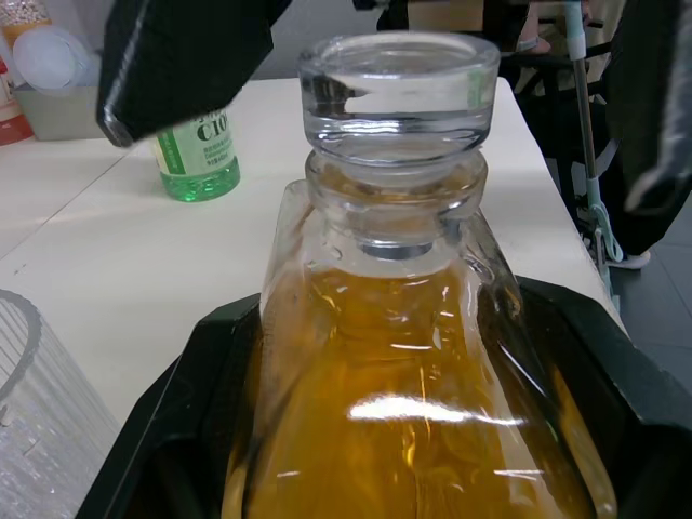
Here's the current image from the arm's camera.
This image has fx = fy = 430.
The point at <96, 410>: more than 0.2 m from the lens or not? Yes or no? No
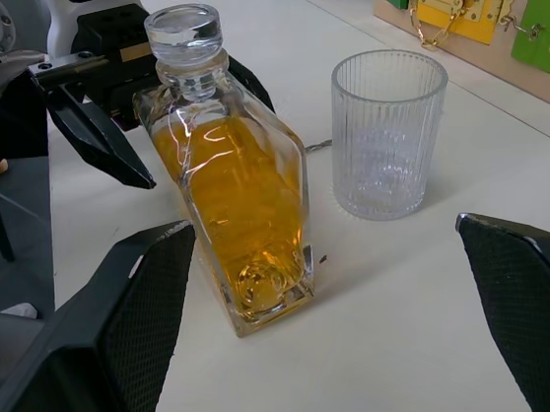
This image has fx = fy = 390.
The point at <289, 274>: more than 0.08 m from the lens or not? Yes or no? Yes
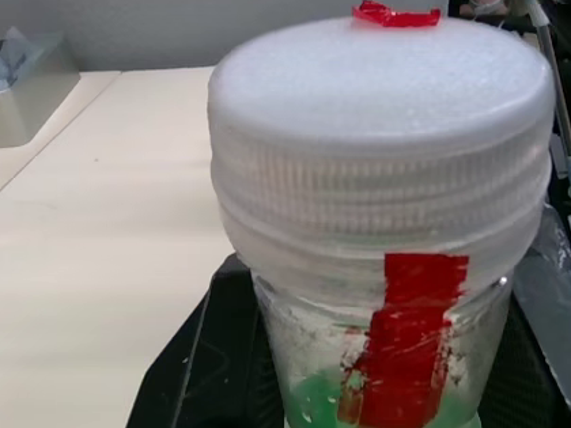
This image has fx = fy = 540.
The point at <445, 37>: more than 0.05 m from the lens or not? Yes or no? Yes
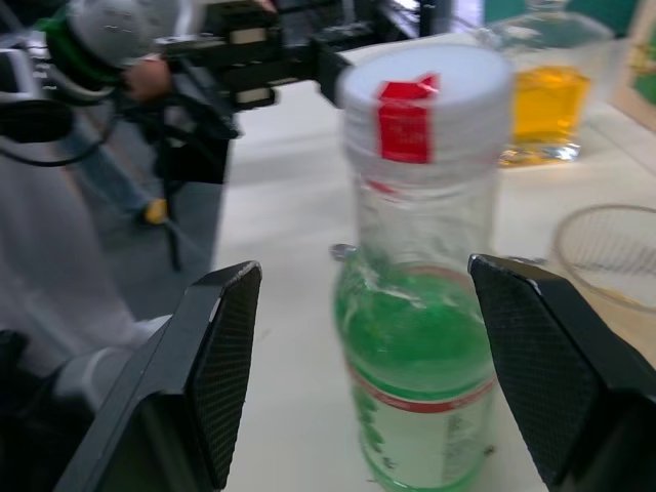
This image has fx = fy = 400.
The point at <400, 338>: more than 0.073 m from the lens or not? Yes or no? Yes
